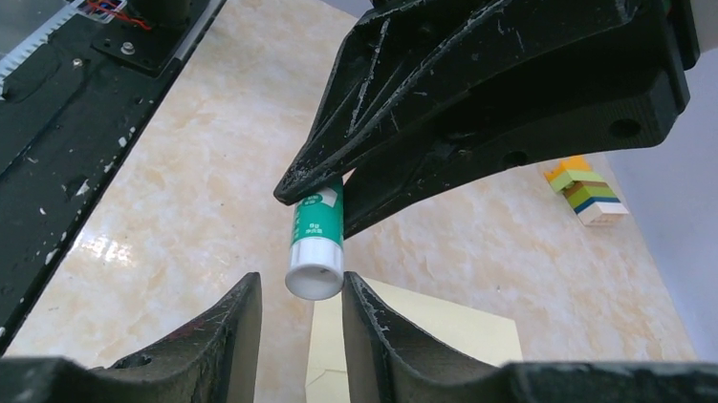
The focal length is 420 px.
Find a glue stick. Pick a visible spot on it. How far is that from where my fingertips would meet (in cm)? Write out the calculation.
Where the fingertips would meet: pixel (301, 284), depth ≈ 14.9 cm
Glue stick: pixel (314, 279), depth ≈ 13.7 cm
Forward = object depth - fingertip depth = 13.7 - 14.9 = -1.2 cm
Right of the fingertips ≈ 0.4 cm
Down from the fingertips ≈ -0.3 cm
Distance = √(forward² + right² + down²) = √((-1.2)² + 0.4² + (-0.3)²) = 1.3 cm
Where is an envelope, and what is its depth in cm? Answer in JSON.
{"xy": [480, 333], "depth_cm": 40.1}
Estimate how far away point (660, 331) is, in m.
0.514
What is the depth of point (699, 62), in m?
0.679
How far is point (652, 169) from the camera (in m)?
0.687
